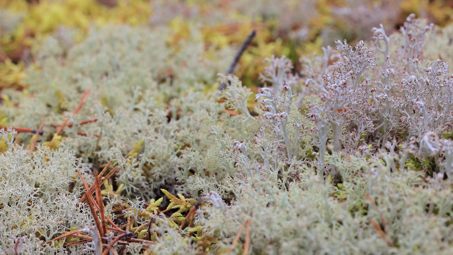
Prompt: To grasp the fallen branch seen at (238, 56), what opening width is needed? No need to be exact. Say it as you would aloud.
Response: three millimetres

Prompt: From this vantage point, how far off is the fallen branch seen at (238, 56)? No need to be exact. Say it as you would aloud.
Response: three hundred fifteen millimetres

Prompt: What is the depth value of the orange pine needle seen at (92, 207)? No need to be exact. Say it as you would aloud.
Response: one hundred ninety-nine millimetres

